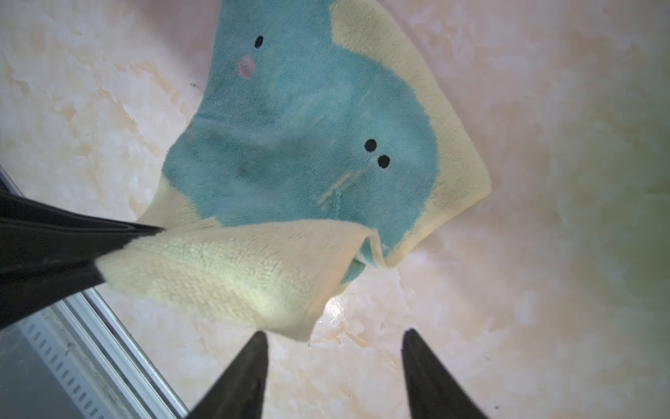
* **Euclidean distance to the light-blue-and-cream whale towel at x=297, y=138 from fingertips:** 13 cm
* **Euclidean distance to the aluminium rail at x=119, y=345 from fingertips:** 31 cm
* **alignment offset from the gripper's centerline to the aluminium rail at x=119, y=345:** left 24 cm, then down 16 cm
